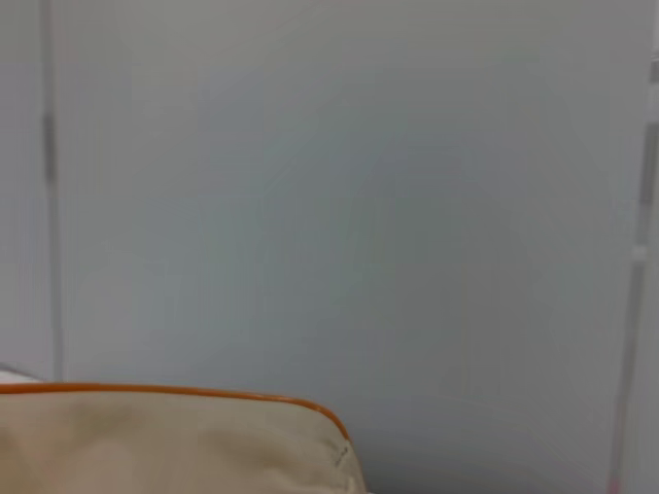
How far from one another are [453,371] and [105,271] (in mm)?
267

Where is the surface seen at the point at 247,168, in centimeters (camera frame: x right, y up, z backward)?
(-5.9, 5.3, -41.3)

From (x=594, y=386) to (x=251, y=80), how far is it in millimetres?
279

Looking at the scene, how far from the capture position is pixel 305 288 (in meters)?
0.413

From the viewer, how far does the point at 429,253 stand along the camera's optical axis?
37.8 centimetres

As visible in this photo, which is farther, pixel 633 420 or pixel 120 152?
pixel 120 152

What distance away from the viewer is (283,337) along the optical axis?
42.6 centimetres

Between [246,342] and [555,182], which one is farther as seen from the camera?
[246,342]

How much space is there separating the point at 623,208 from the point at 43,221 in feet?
1.346

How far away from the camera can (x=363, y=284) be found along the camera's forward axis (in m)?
0.397

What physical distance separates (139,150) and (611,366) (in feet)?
1.102

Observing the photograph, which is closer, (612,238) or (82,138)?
(612,238)

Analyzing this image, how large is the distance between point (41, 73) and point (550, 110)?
0.363 meters

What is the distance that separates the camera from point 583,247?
1.143 feet

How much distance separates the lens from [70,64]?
0.457 metres

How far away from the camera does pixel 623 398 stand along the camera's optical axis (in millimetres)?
358

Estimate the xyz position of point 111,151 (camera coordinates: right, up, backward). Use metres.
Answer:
(-0.162, 0.070, -0.452)

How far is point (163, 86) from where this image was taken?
42.7 cm

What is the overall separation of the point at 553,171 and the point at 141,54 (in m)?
0.282

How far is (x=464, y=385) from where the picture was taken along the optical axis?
15.23 inches

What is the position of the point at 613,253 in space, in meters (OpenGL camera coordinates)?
(0.151, -0.003, -0.344)
